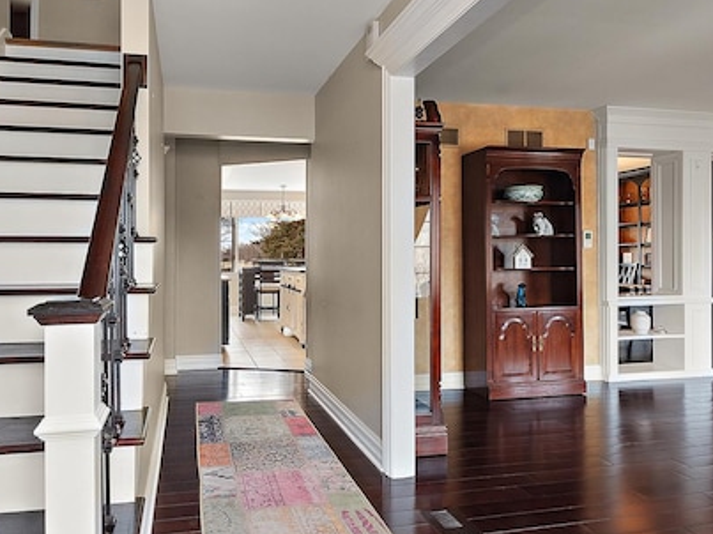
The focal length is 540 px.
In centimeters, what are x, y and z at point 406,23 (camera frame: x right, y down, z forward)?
(22, -114, 263)

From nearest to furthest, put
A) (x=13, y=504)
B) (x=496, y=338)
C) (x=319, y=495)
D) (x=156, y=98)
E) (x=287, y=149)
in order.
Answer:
(x=13, y=504) < (x=319, y=495) < (x=156, y=98) < (x=496, y=338) < (x=287, y=149)

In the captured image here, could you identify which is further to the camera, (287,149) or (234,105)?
(287,149)

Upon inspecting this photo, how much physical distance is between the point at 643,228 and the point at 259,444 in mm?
7047

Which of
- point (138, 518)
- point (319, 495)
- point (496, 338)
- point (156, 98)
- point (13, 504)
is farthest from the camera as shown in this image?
point (496, 338)

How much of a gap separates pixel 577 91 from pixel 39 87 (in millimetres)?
4158

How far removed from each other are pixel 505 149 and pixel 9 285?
4013 millimetres

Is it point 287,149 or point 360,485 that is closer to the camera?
point 360,485

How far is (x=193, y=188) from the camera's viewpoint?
5.59m

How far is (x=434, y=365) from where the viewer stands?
3562 mm

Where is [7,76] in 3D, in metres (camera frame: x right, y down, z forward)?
(-2.22, -1.22, 3.24)

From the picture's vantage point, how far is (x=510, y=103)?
520 centimetres

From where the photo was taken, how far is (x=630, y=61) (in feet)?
13.6

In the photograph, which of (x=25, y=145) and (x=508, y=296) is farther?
(x=508, y=296)

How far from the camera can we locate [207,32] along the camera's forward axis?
3.29 meters

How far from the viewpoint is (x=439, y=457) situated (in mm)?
3319

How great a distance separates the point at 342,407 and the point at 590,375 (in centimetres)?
284

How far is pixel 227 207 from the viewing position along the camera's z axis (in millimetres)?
12367

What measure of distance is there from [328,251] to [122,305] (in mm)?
2739

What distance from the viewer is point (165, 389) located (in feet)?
14.0

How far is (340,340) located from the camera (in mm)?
3954

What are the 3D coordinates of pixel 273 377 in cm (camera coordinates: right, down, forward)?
(-82, 108, 523)

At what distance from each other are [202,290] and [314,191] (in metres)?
1.71
